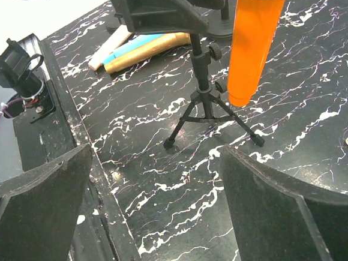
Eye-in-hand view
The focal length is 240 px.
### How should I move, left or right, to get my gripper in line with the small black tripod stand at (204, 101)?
Right

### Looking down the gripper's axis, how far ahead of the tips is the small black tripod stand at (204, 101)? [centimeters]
16.7 cm

